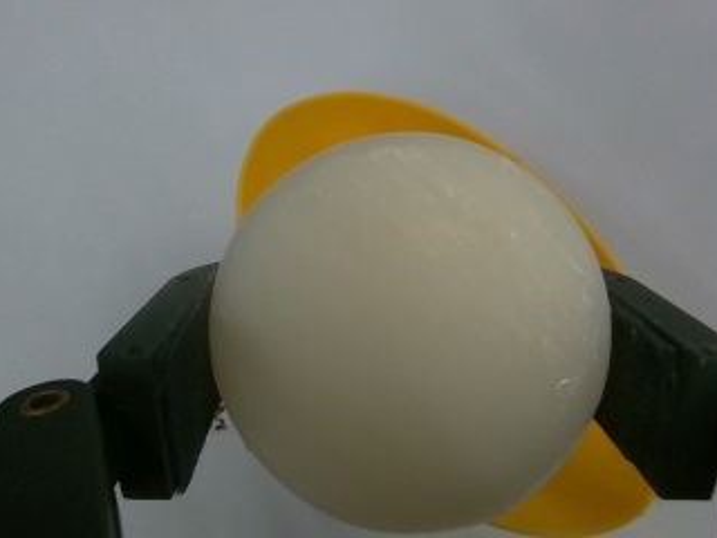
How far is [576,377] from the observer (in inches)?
3.01

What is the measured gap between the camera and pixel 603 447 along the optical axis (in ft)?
0.387

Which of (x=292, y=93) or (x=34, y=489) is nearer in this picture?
(x=34, y=489)

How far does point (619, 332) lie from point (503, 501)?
0.033 metres

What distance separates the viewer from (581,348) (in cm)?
7.6

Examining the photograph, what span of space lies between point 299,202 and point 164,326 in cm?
2.8

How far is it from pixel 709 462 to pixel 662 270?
11.0 cm

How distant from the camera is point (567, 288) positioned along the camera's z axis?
7.6 centimetres

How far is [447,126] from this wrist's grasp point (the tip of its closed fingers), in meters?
0.050

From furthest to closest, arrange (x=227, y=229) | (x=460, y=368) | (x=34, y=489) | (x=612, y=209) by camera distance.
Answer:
(x=227, y=229) → (x=612, y=209) → (x=460, y=368) → (x=34, y=489)

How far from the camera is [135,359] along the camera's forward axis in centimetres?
6.5

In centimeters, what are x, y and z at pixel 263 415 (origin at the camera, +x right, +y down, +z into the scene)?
(-1.6, 2.5, 8.2)

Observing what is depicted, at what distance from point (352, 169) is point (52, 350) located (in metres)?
0.171

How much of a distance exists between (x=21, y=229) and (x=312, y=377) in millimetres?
186

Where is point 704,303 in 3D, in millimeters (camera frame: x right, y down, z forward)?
(113, 11, 157)

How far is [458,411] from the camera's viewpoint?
0.074 meters

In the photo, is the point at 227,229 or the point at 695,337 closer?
the point at 695,337

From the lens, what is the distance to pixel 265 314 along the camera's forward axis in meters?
0.079

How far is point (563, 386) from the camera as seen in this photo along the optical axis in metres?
0.076

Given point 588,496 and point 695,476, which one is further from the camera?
point 588,496

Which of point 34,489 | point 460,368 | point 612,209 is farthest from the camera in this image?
point 612,209

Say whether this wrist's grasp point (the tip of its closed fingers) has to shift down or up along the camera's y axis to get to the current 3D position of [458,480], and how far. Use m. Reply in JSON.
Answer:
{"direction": "down", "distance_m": 0.027}

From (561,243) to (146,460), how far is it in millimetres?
70

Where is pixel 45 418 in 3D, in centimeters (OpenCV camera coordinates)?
(-3.9, 1.9, 6.1)

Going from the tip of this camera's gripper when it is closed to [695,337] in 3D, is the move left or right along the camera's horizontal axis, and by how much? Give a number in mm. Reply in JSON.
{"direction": "right", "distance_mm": 39}

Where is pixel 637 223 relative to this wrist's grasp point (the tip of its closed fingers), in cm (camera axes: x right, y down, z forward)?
(8.6, -2.2, 5.2)

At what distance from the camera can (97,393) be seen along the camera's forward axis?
0.066 metres
